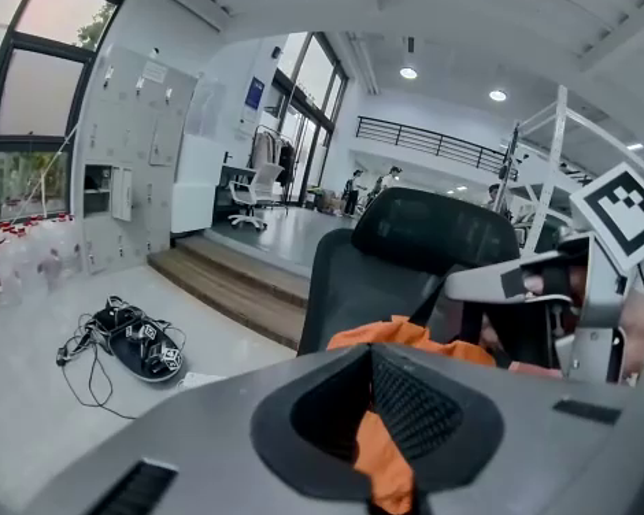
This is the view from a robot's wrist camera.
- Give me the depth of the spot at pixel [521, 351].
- 12.4 cm.
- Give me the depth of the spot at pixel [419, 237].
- 39.6 cm.
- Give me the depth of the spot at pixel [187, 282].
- 170.0 cm.
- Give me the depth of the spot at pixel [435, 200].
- 39.0 cm.
